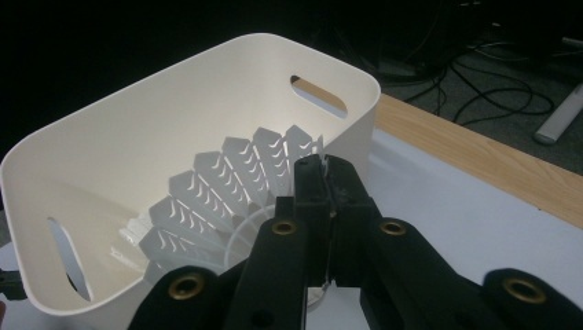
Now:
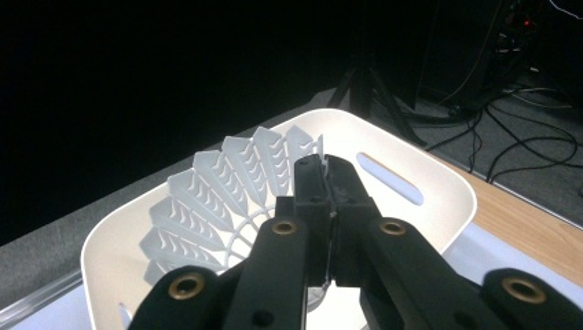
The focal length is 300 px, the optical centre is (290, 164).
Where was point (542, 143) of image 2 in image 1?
[501, 94]
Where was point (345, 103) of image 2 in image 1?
hidden
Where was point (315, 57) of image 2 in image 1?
[279, 19]
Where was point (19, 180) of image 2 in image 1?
out of view
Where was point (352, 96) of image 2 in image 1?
hidden
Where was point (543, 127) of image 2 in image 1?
[503, 79]
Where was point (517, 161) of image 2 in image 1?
[478, 113]
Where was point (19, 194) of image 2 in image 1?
out of view
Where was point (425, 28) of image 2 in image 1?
out of view
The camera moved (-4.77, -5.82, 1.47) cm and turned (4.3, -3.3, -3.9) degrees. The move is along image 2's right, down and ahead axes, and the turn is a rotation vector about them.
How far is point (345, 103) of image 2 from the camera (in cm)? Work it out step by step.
Match in image 1: hidden, so can't triangulate
Estimated depth ≈ 162.2 cm
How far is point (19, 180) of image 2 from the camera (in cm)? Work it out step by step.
Match in image 1: out of view, so can't triangulate
Estimated depth ≈ 99.2 cm
